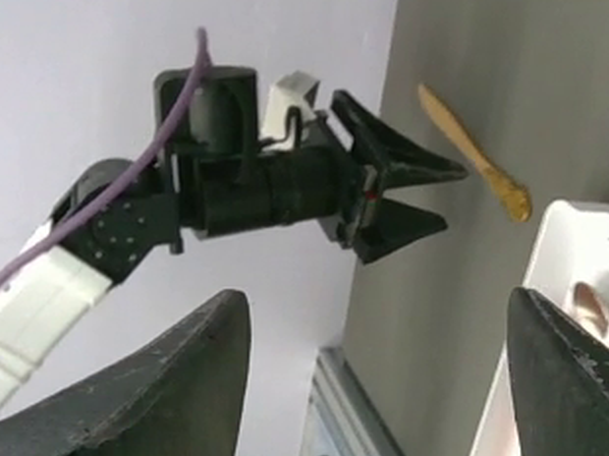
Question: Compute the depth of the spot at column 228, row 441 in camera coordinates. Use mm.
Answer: around 130 millimetres

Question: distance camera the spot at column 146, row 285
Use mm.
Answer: around 920 millimetres

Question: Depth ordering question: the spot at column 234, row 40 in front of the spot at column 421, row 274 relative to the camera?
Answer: no

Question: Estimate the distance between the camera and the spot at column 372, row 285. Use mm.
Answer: around 829 millimetres

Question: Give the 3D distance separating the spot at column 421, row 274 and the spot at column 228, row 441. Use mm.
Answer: around 595 millimetres

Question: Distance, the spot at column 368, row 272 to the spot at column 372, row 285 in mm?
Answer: around 20 millimetres

